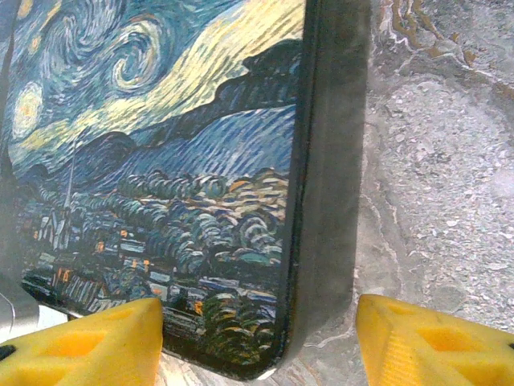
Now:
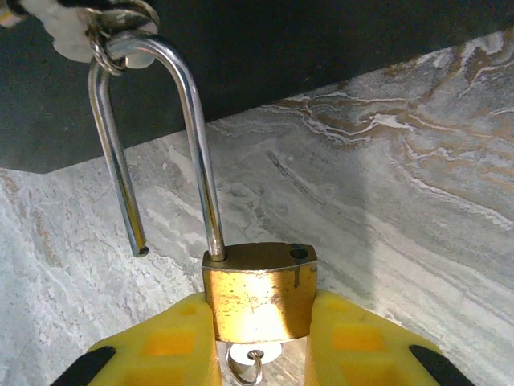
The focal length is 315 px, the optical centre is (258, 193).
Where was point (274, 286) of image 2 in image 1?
out of view
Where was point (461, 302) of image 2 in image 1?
out of view
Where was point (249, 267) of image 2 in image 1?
out of view
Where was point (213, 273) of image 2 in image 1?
out of view
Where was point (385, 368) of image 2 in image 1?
on the gripper
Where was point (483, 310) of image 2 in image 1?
out of view
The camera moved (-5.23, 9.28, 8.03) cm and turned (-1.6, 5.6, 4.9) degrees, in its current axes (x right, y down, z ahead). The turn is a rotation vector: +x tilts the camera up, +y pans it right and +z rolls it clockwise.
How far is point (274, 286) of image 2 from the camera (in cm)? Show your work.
Same point in image 1: out of view, so can't triangulate
Depth ≈ 7.8 cm
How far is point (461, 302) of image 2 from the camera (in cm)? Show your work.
Same point in image 1: out of view, so can't triangulate
Depth ≈ 8.2 cm
